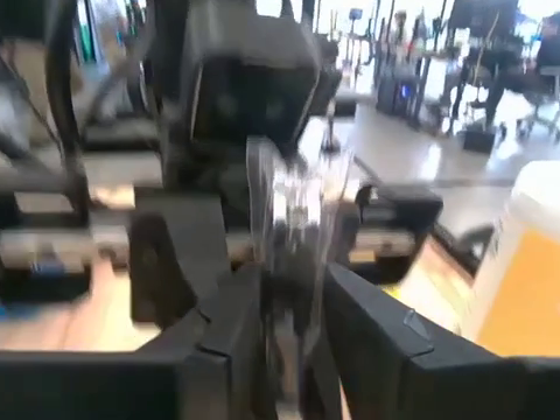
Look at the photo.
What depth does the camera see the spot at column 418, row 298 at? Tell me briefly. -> Along the camera's viewing axis, the spot at column 418, row 298 is 49.2 centimetres out.
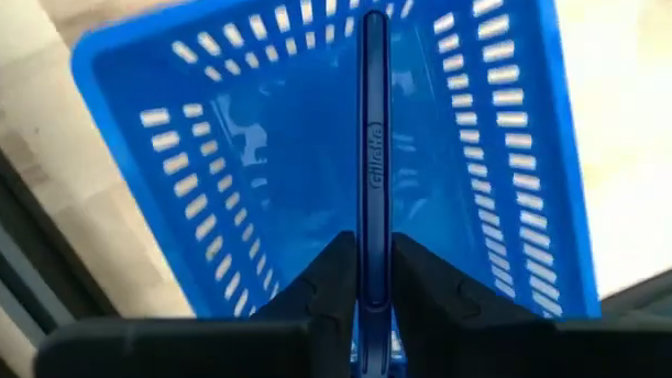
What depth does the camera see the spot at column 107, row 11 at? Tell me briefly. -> Along the camera's viewing axis, the spot at column 107, row 11 is 13.3 centimetres out.
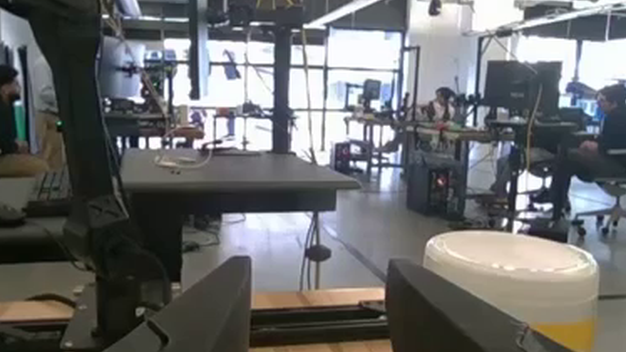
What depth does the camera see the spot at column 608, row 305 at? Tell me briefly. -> Along the camera's viewing axis, the spot at column 608, row 305 is 317.7 centimetres out.
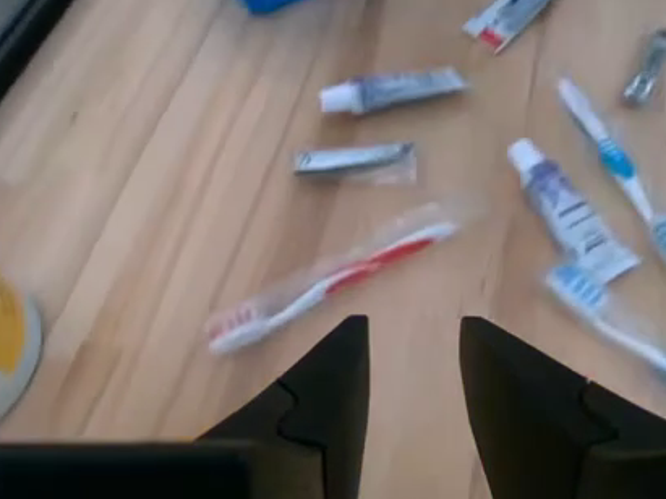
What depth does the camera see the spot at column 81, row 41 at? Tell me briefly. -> Along the camera's viewing axis, the spot at column 81, row 41 is 43.8 centimetres out.
